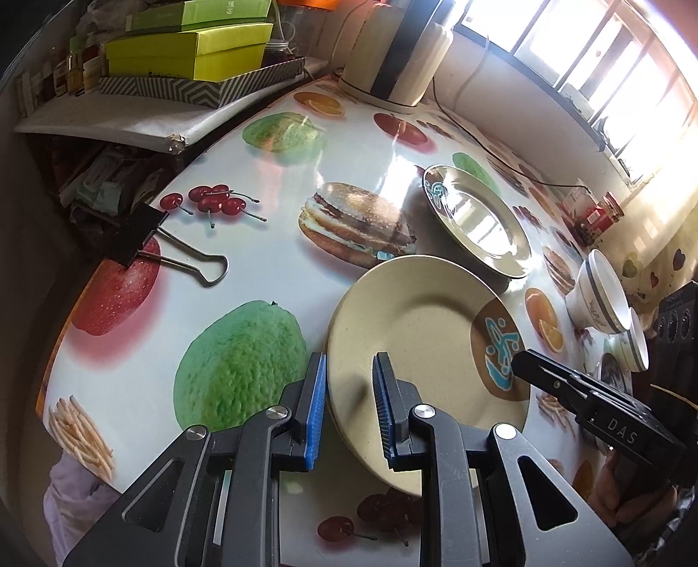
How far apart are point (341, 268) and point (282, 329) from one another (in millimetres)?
60

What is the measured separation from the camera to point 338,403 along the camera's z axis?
11.1 cm

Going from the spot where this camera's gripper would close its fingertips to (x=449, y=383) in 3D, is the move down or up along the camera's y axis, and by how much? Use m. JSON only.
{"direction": "down", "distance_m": 0.019}

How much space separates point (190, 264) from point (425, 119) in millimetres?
442

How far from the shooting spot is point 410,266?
0.154m

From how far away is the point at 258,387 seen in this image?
129mm

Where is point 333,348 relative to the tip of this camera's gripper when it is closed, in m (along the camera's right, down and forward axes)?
(-0.006, -0.010, -0.012)

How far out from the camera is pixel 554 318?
0.239 meters

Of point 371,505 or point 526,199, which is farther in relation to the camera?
point 526,199

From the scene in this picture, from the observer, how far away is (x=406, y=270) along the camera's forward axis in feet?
0.503

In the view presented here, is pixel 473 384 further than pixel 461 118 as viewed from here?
No

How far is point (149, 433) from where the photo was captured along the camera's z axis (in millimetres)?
96

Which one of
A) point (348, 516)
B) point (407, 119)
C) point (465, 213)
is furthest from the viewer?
point (407, 119)

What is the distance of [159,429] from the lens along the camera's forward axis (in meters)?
0.100

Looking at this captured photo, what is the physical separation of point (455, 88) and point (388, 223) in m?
0.533

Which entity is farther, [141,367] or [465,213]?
[465,213]

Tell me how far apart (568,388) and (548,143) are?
0.689 meters

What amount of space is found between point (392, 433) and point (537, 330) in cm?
23.1

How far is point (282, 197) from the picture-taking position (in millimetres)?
194

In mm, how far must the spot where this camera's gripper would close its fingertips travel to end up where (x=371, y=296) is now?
36

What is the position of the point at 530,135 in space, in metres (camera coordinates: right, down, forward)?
(0.467, -0.400, 0.475)

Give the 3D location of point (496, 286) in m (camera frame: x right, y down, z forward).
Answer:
(0.140, -0.005, 0.223)

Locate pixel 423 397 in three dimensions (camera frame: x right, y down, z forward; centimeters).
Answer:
(4.3, 5.8, 13.6)

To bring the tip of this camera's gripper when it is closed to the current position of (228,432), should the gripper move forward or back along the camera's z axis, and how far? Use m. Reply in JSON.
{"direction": "back", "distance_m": 0.062}

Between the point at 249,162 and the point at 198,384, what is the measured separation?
0.599 feet

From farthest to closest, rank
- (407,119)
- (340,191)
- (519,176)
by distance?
(519,176) → (407,119) → (340,191)

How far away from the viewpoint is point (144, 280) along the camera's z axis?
0.434 feet
